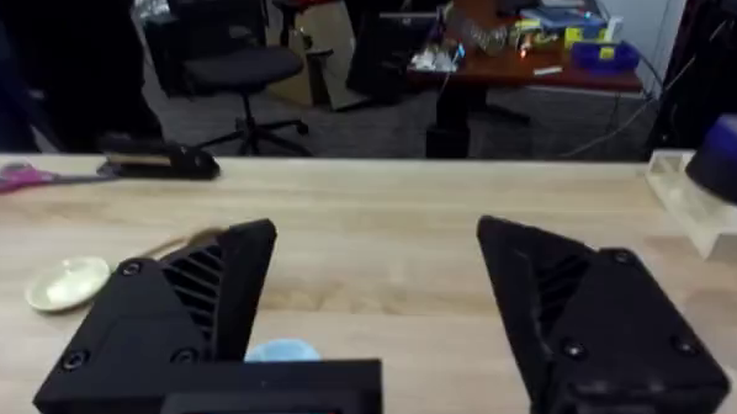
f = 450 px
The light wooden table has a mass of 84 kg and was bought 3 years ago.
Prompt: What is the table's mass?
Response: The table's mass is 84 kg.

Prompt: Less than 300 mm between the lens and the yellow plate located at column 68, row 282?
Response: no

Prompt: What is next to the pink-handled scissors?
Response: A black stapler-like object is next to the pink-handled scissors.

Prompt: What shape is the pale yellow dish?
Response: Round and shallow

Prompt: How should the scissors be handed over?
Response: Handles first, blades closed

